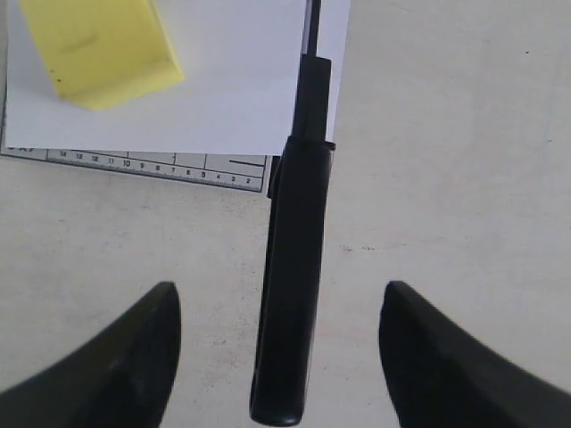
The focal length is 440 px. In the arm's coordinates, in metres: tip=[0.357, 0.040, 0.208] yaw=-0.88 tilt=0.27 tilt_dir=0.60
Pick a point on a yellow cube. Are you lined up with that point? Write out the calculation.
Yellow cube: at (105, 49)
Where the gripper would land: (278, 275)
Error right in the picture ≈ -0.088 m
Error up in the picture ≈ 0.095 m
Picture right, in the arm's axes = (cos(yaw), sin(yaw)) = (cos(-0.88), sin(-0.88)) = (0.637, -0.771)
Picture up, in the arm's axes = (-sin(yaw), cos(yaw)) = (0.771, 0.637)
Move = error right × picture right + error up × picture up = -0.088 × (0.637, -0.771) + 0.095 × (0.771, 0.637) = (0.017, 0.128) m
Target = tip + move = (0.357, 0.040) + (0.017, 0.128) = (0.374, 0.168) m
Length of the move = √(0.017² + 0.128²) = 0.129 m
Lined up (within 0.02 m)? 0.129 ≥ 0.02, so no
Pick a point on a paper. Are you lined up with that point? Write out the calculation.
Paper: at (236, 48)
Where the gripper would land: (278, 275)
Error right in the picture ≈ -0.025 m
Error up in the picture ≈ 0.113 m
Picture right, in the arm's axes = (cos(yaw), sin(yaw)) = (cos(-0.88), sin(-0.88)) = (0.637, -0.771)
Picture up, in the arm's axes = (-sin(yaw), cos(yaw)) = (0.771, 0.637)
Move = error right × picture right + error up × picture up = -0.025 × (0.637, -0.771) + 0.113 × (0.771, 0.637) = (0.071, 0.091) m
Target = tip + move = (0.357, 0.040) + (0.071, 0.091) = (0.428, 0.131) m
Length of the move = √(0.071² + 0.091²) = 0.115 m
Lined up (within 0.02 m)? 0.115 ≥ 0.02, so no
